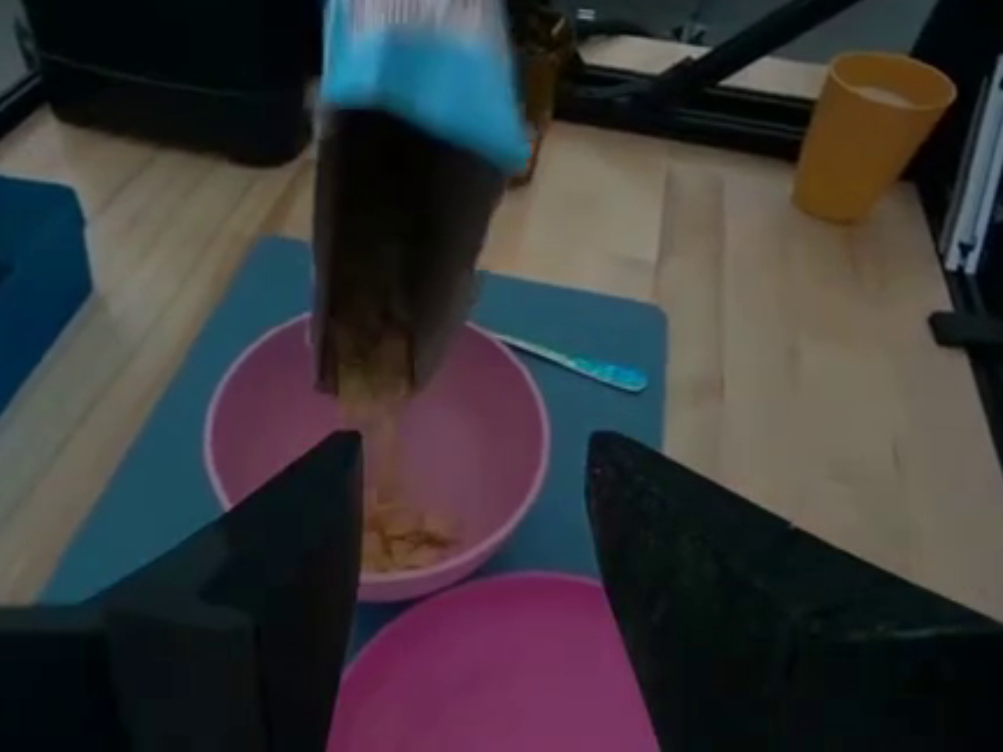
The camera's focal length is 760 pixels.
* **width across the orange cup at pixel column 887, row 94:** 0.071 m.
* **the orange cup at pixel column 887, row 94 tip-to-tip length:** 0.121 m.
* **the orange cup at pixel column 887, row 94 compared to the bowl at pixel column 473, row 429, nearer:** The bowl.
